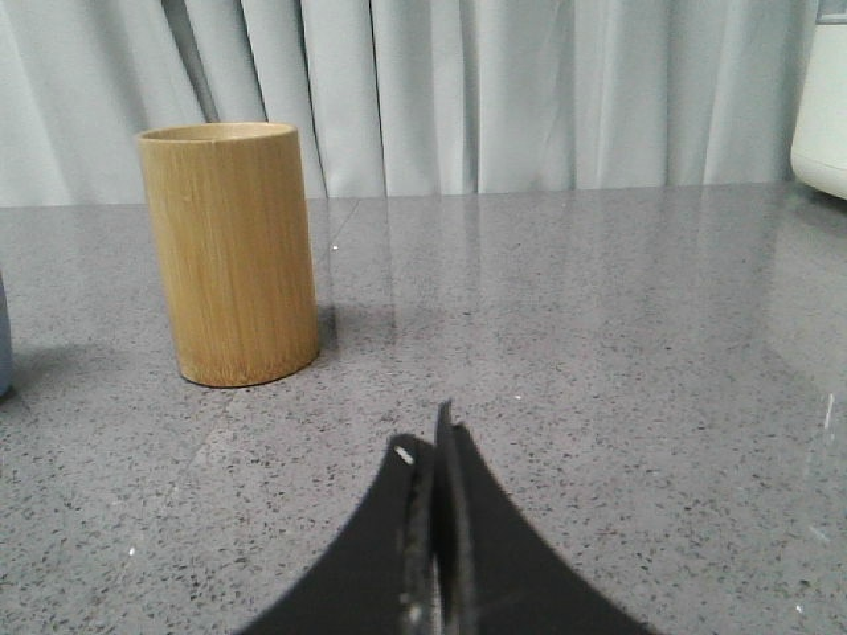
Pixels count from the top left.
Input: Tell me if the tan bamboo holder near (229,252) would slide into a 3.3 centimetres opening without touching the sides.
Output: No
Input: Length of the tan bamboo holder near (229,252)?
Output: 15.2 centimetres
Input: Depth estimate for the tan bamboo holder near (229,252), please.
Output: 32.3 centimetres
